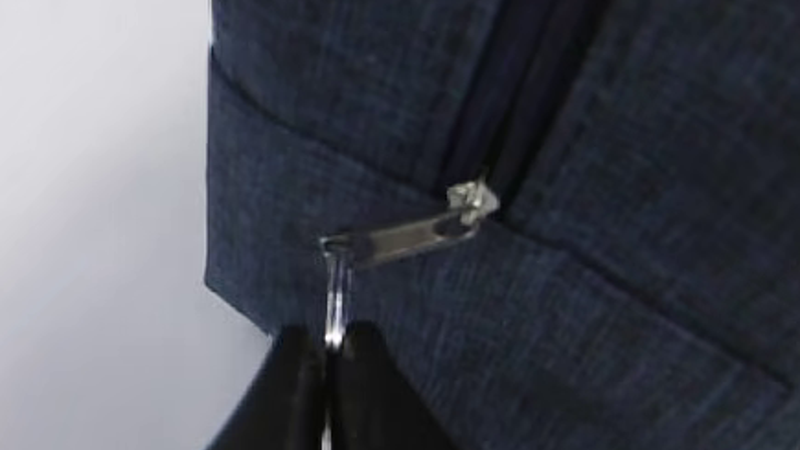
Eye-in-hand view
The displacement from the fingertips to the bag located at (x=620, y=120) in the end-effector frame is 0.033 metres right, 0.040 metres up and 0.006 metres back.
